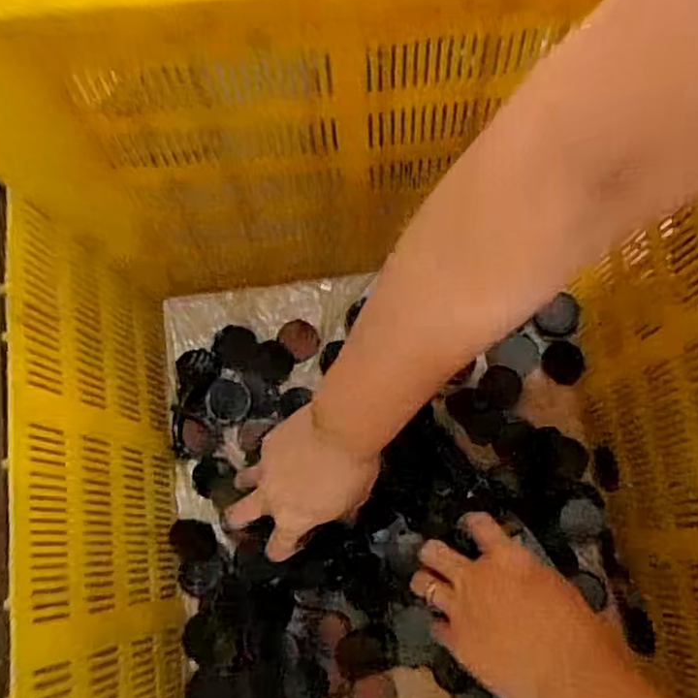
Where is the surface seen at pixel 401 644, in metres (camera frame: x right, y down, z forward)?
(0.040, 0.221, 0.502)

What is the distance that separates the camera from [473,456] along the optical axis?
538 mm

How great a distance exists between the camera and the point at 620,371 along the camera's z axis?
491 millimetres

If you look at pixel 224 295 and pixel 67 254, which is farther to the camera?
pixel 224 295

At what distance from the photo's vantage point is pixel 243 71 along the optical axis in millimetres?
403

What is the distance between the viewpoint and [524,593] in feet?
1.21

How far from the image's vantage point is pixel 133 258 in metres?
0.54

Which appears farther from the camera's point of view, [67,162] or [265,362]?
[265,362]

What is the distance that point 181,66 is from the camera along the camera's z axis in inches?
15.60

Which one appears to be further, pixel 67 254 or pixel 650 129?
pixel 67 254

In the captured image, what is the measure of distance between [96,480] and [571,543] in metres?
0.34

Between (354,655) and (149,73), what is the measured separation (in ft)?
1.34

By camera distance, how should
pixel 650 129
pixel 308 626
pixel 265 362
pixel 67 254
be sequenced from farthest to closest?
pixel 265 362 > pixel 308 626 > pixel 67 254 > pixel 650 129

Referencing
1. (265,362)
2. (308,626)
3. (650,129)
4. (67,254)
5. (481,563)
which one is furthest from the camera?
(265,362)

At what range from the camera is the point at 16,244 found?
0.41 metres

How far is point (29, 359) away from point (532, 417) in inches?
13.91

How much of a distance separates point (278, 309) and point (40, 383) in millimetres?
225

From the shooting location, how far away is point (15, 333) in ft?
1.29

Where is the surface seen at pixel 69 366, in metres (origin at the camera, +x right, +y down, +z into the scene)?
(-0.170, 0.012, 0.437)

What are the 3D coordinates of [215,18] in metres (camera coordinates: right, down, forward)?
(-0.066, -0.164, 0.366)

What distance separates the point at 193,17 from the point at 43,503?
0.27 m

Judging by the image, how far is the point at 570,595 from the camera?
0.36 m

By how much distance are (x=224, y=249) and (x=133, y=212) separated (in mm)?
79
